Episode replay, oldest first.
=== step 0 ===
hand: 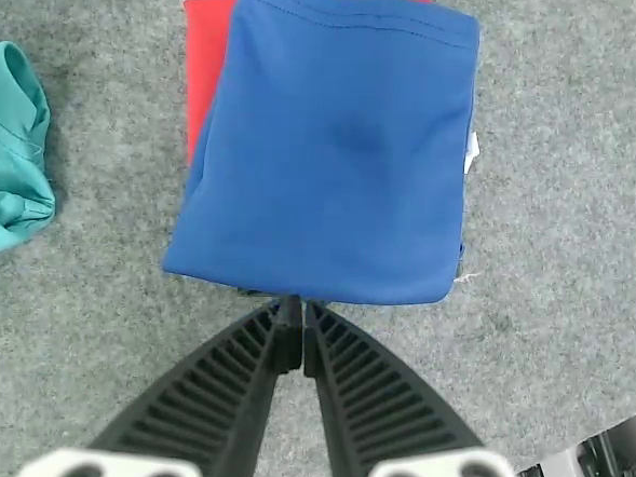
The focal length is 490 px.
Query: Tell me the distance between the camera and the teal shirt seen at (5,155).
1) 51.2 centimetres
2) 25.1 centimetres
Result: 2
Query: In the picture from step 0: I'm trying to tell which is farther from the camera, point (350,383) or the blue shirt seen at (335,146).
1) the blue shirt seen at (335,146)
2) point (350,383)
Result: 1
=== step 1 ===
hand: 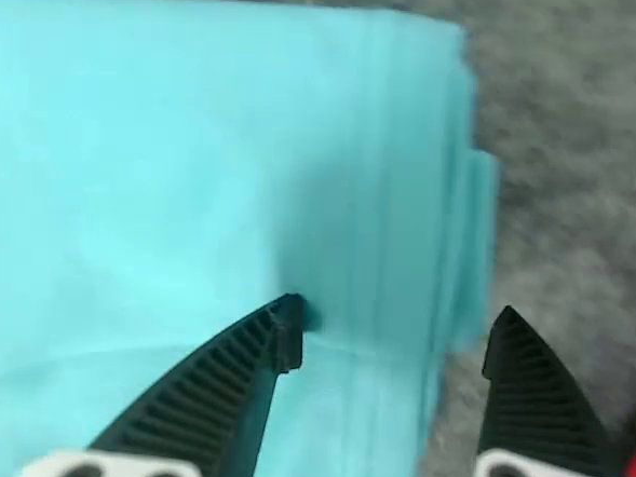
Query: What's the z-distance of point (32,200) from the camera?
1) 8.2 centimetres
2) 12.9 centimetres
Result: 2
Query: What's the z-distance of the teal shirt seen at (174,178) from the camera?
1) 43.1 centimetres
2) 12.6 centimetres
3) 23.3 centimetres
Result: 2
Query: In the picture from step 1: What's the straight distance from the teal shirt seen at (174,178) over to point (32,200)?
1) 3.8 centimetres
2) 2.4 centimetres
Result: 1
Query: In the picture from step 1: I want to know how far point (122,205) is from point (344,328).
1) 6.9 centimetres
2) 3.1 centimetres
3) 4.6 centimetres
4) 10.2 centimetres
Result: 1
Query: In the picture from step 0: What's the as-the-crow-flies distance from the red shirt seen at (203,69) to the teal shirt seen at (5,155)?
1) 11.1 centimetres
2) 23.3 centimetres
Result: 1
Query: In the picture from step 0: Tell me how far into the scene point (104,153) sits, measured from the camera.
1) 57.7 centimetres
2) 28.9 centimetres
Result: 2
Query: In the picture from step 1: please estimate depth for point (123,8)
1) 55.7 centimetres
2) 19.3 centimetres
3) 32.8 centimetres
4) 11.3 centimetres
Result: 4
